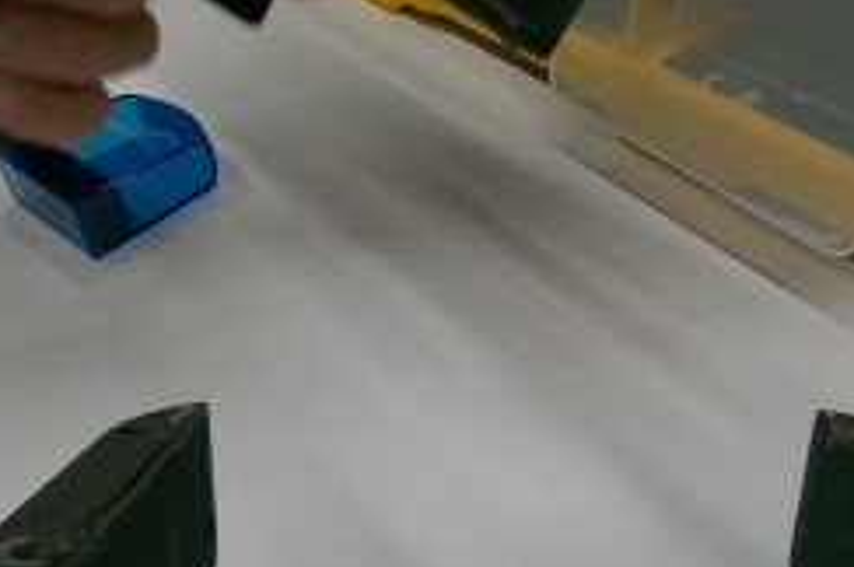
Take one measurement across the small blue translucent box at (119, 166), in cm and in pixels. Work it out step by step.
Real size ≈ 6.4 cm
Edge pixels: (29, 212), (201, 126)
Size in pixels = √((201 - 29)² + (212 - 126)²) = 192 px
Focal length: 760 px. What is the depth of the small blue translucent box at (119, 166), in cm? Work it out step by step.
Depth = focal length · real size / size in pixels = 760 · 6.4 / 192 = 25.3 cm
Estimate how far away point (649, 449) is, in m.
0.192
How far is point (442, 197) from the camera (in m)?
0.262
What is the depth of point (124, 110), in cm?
27.1
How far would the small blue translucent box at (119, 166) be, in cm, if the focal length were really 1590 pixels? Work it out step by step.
Depth = focal length · real size / size in pixels = 1590 · 6.4 / 192 = 53.0 cm
